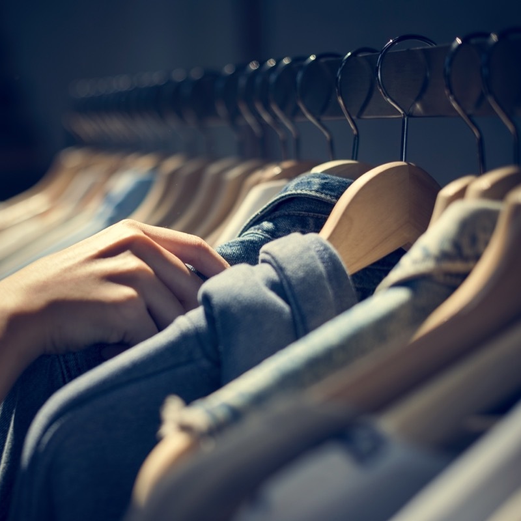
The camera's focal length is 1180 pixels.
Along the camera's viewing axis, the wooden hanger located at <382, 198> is 756 mm out.
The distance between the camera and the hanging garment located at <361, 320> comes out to 609 mm.
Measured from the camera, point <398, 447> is 551 mm away.
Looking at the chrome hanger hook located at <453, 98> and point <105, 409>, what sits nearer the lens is point <105, 409>.
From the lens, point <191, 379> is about 654 mm away.
